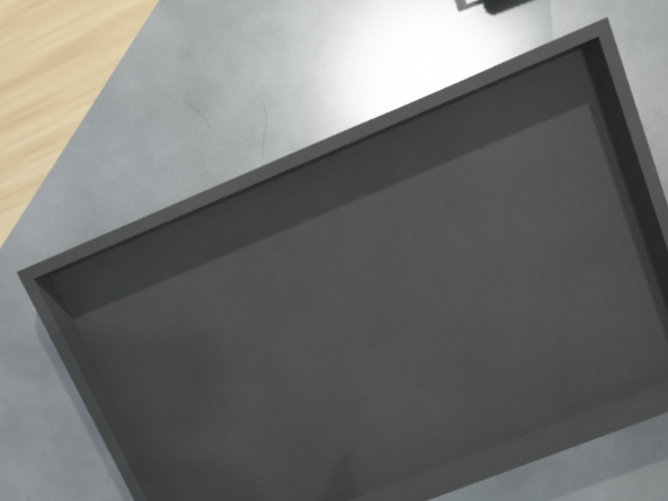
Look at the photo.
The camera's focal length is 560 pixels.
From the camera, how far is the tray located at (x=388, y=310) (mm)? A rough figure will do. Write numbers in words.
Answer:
Two hundred seventy-nine millimetres
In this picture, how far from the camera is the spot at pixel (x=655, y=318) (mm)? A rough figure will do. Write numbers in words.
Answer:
Two hundred eighty millimetres
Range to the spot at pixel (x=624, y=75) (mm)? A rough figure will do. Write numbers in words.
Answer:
Two hundred forty-nine millimetres
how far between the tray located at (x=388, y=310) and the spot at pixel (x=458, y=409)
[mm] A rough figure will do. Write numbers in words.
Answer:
Sixty-four millimetres
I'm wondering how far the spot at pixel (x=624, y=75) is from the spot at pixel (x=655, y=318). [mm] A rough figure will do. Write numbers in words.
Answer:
One hundred nineteen millimetres
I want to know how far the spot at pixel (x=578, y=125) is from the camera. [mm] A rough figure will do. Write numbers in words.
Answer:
Two hundred sixty-seven millimetres
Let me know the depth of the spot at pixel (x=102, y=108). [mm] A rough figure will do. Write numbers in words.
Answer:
Two hundred sixty-eight millimetres
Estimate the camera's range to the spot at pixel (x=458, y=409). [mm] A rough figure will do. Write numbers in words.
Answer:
Two hundred eighty-six millimetres
